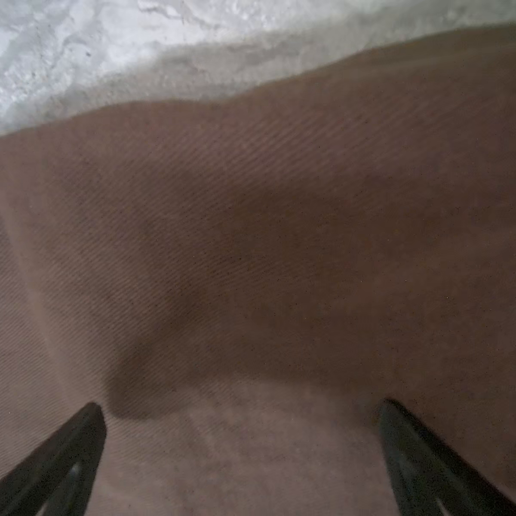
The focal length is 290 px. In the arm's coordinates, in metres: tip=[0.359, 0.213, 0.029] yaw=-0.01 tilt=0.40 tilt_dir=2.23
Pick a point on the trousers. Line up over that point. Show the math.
Trousers: pixel (295, 268)
Going straight down, the gripper lands at: (246, 395)
Offset right in the picture: about 0.017 m
Offset up in the picture: about 0.045 m
Picture right, in the arm's axes = (cos(yaw), sin(yaw)) = (cos(-0.01), sin(-0.01)) = (1.000, -0.010)
Picture up, in the arm's axes = (-sin(yaw), cos(yaw)) = (0.010, 1.000)
Move = offset right * picture right + offset up * picture up = 0.017 * (1.000, -0.010) + 0.045 * (0.010, 1.000) = (0.017, 0.045) m
Target = tip + move = (0.359, 0.213) + (0.017, 0.045) = (0.376, 0.258) m
Length of the move = sqrt(0.017^2 + 0.045^2) = 0.048 m
Lined up to begin with (within 0.02 m)? 0.048 >= 0.02, so no
